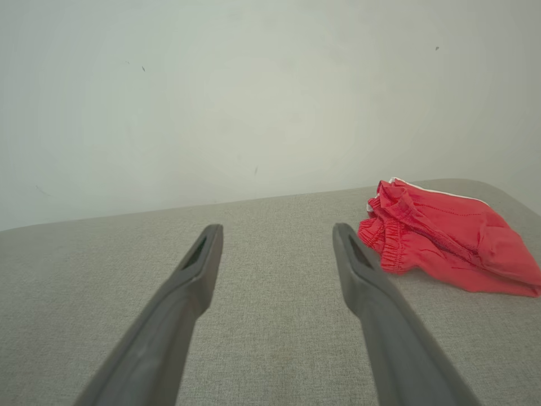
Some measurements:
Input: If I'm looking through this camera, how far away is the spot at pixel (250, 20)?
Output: 48.7 cm.
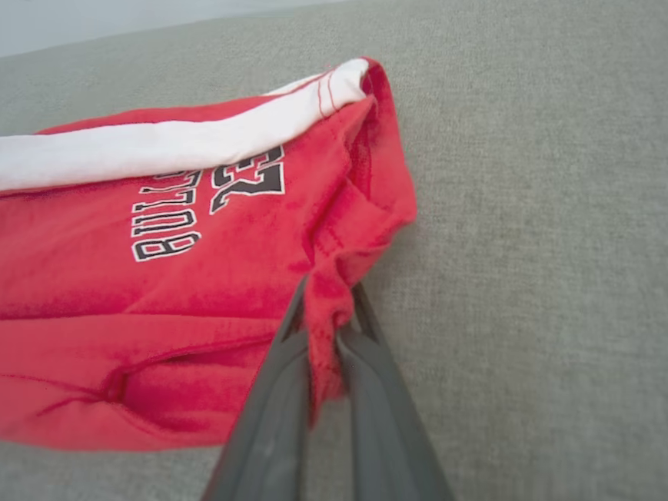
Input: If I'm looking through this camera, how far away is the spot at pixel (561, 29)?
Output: 17.3 cm.
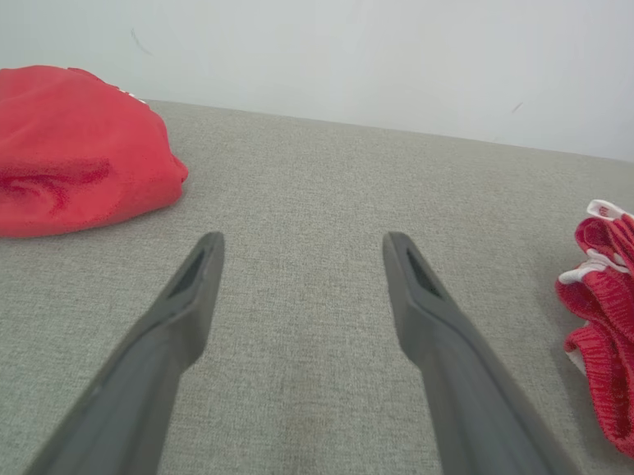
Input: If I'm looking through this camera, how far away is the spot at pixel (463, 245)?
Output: 27.1 cm.
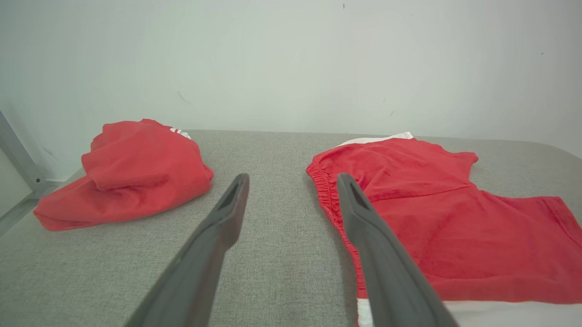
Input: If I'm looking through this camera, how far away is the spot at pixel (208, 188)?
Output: 25.5 cm.
